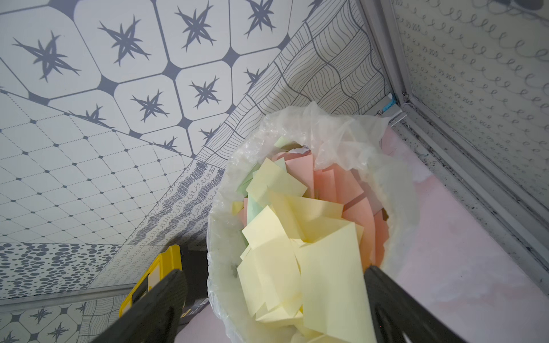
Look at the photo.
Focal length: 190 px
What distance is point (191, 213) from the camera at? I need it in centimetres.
57.0 cm

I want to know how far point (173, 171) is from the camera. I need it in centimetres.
42.6 cm

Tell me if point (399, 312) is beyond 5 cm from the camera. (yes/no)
Yes

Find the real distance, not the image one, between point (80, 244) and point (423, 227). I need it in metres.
0.820 m

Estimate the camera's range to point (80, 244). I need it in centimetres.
52.6 cm

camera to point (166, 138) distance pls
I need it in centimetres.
36.0 cm

